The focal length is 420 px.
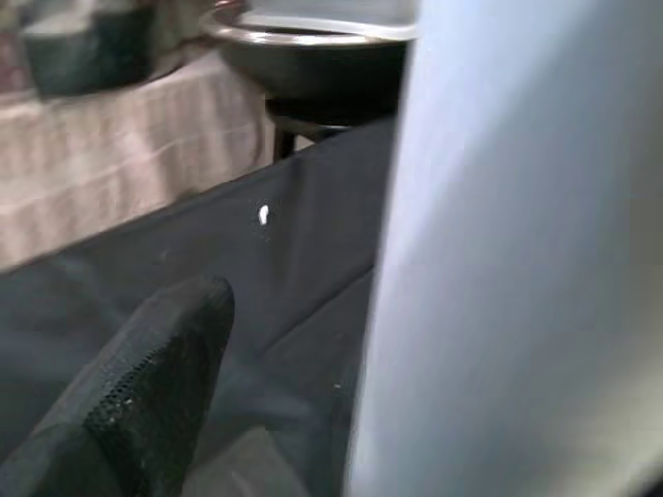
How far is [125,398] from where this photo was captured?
60mm

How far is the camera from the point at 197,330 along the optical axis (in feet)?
0.253

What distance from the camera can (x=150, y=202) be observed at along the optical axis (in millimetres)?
840

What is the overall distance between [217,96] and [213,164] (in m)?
0.137

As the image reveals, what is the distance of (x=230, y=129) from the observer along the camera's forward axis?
34.62 inches

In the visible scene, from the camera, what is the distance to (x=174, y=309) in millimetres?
76

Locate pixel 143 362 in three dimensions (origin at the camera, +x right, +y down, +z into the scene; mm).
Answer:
(-30, 18, 64)

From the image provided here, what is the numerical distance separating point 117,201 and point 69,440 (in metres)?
0.857

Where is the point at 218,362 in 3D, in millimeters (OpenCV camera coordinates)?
(-24, 23, 84)

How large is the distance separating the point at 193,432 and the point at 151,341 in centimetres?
2.0

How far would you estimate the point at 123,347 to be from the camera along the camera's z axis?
6.6cm

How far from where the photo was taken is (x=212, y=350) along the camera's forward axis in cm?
8.2

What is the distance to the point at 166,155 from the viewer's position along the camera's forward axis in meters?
0.828

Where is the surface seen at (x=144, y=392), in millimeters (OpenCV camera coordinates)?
(-29, 22, 63)

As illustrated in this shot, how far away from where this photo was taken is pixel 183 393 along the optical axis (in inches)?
2.85
